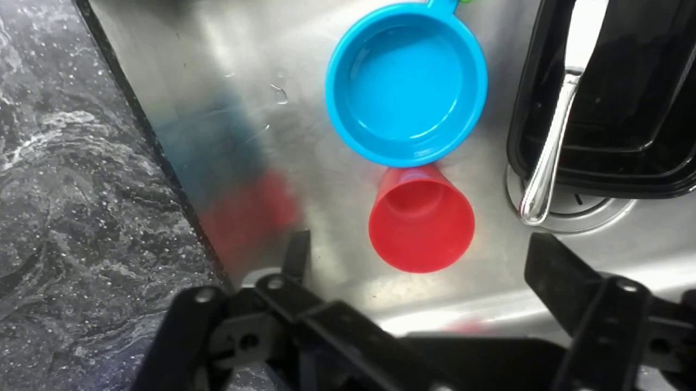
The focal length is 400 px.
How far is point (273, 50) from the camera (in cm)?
32.3
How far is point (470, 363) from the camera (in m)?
0.086
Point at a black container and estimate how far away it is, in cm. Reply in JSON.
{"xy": [629, 161], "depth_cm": 32.2}
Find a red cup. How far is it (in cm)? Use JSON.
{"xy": [421, 216], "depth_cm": 35.5}
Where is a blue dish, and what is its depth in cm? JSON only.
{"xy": [406, 76], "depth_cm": 32.0}
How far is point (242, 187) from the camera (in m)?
0.331
